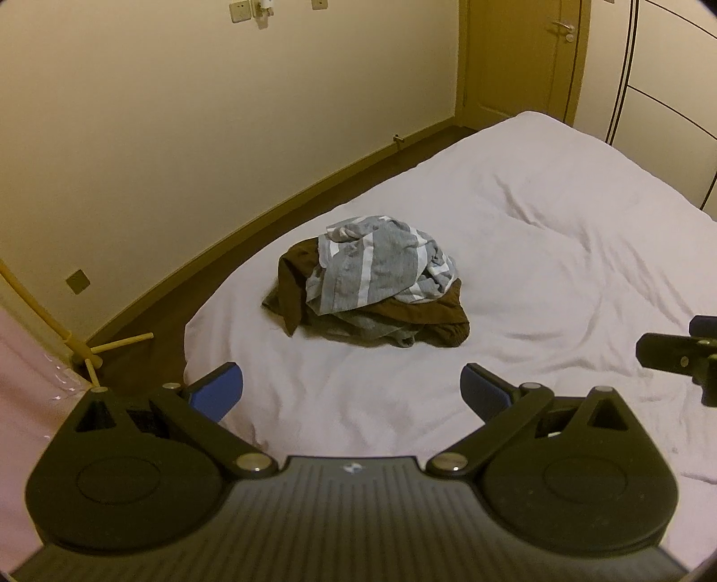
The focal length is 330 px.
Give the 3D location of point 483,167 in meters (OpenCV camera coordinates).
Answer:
(0.339, -0.349, 0.814)

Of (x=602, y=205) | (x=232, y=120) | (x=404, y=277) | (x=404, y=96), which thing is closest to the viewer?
(x=404, y=277)

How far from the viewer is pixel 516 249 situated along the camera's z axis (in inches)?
25.80

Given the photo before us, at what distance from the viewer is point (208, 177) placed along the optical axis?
112.5 cm

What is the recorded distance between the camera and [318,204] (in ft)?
5.16

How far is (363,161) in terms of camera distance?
5.352ft

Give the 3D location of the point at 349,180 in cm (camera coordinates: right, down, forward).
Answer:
(-3.9, -59.7, 165.4)

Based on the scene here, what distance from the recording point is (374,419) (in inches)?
18.02

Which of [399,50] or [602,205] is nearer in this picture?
[602,205]

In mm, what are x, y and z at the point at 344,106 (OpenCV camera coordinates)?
(-58, -851, 1336)

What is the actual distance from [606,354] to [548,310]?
0.15 metres

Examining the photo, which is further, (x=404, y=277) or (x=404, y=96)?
(x=404, y=96)

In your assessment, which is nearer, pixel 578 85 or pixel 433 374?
pixel 433 374

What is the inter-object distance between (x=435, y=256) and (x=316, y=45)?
111.2 cm

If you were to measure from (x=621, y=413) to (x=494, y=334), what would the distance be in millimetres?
498

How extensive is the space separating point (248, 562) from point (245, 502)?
0.54 inches

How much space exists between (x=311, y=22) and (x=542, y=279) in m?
1.20

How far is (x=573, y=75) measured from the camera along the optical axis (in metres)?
1.18

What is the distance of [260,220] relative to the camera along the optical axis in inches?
56.35

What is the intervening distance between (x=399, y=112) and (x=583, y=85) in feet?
3.49

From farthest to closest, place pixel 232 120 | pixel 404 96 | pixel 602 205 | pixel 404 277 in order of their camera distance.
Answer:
1. pixel 404 96
2. pixel 232 120
3. pixel 602 205
4. pixel 404 277

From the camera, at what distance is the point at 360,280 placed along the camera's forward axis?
458 mm

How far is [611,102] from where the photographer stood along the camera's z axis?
3.796ft
